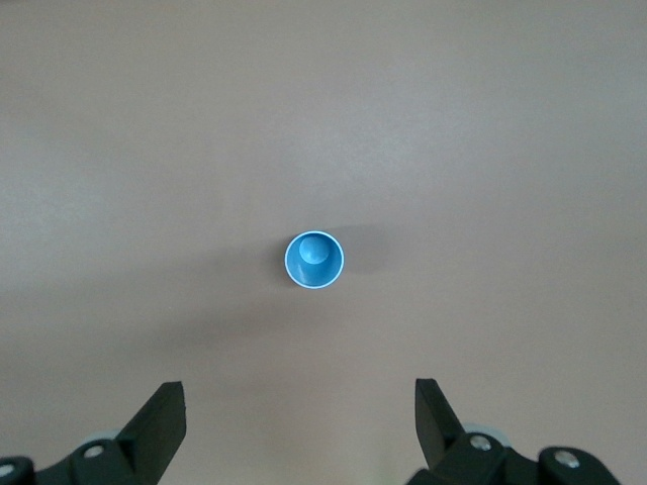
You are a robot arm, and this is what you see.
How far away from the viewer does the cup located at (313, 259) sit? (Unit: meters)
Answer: 0.625 m
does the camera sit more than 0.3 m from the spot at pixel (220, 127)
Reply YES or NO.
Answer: YES
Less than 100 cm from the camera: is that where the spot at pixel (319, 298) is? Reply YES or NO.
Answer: YES
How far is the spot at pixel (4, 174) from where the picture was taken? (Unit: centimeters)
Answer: 60.0 cm
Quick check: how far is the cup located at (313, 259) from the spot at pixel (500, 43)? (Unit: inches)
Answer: 16.9 in
